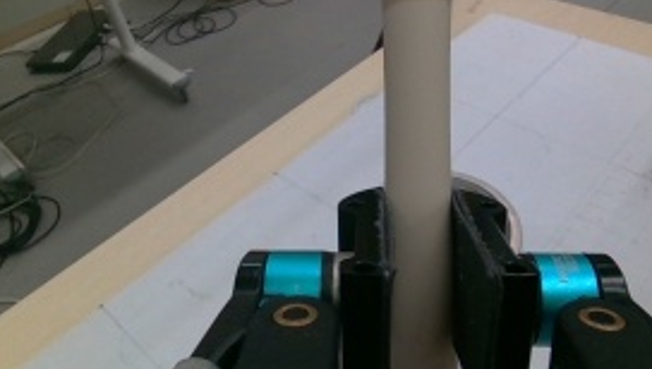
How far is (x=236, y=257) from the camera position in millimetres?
461

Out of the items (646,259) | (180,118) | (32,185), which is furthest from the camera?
(180,118)

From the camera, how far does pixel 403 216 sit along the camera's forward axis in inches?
3.74

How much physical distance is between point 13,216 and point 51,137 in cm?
36.4

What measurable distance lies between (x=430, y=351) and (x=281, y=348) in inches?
1.59

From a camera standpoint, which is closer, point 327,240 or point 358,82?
point 327,240

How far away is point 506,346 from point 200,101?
185.3 centimetres

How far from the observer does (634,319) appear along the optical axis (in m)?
0.065

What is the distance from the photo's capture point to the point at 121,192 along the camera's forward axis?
5.105 ft

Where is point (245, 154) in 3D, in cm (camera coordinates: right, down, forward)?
(-8.7, -3.2, 57.9)

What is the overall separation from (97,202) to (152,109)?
0.442m

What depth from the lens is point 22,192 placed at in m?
1.596

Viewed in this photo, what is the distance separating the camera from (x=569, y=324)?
0.215 ft

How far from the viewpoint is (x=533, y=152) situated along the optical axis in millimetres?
504

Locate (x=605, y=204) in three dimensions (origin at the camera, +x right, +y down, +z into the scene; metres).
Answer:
(0.250, 0.018, 0.445)

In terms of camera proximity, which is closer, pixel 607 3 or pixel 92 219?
pixel 92 219

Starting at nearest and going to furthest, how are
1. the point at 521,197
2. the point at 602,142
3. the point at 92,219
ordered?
the point at 521,197, the point at 602,142, the point at 92,219

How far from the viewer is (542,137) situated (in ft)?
1.696

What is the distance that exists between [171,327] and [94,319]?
0.068 metres

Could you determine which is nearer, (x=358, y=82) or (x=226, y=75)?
(x=358, y=82)

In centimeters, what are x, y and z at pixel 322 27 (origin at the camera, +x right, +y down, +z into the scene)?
(-1.0, -62.5, 210.5)

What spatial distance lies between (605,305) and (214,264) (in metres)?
0.417

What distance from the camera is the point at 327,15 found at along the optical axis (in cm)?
217.7
